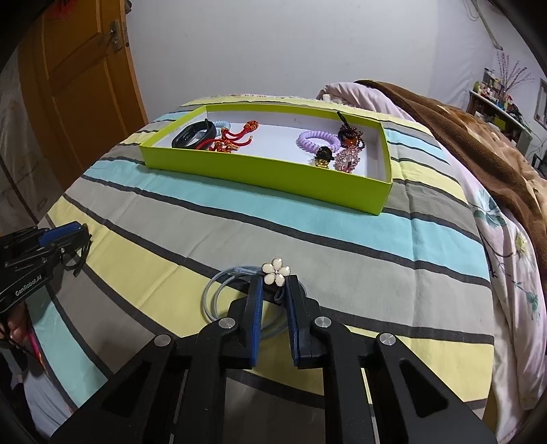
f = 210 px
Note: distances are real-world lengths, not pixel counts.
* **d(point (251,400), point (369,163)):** 239 mm
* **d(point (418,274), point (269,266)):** 108 mm
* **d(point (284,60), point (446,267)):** 1335 mm
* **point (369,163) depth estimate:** 210 mm
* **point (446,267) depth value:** 121 mm
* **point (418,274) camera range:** 122 mm
